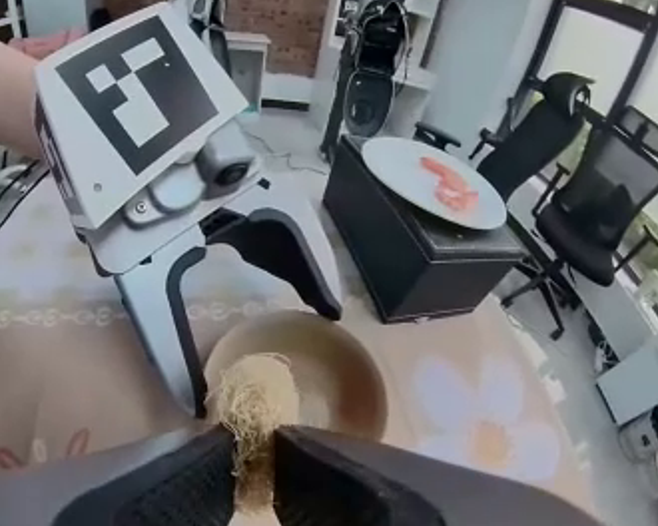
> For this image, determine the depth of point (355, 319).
11.6 inches
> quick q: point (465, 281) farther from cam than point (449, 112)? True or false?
false
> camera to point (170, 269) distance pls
5.4 inches
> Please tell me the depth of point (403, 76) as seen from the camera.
109.8 inches
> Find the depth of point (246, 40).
84.8 inches
